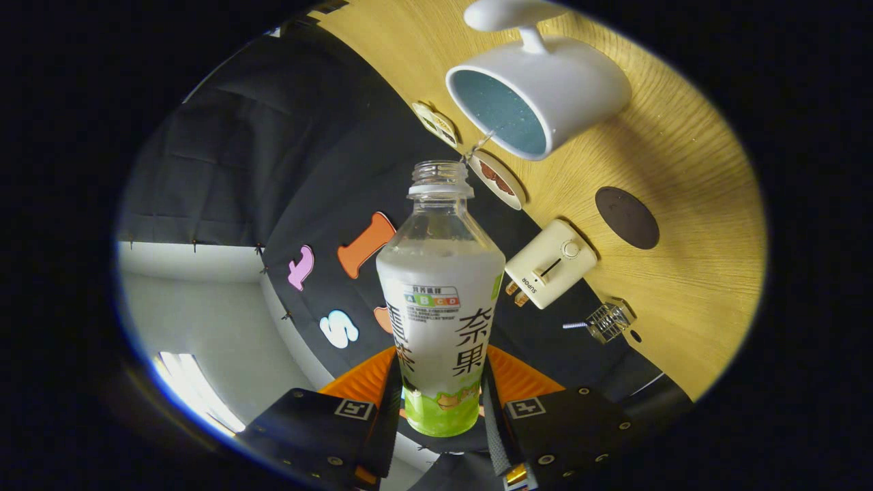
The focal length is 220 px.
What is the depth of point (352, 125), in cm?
88.5
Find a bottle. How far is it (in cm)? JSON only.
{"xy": [440, 261], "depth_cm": 8.0}
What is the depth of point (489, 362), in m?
0.115
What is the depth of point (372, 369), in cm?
10.4
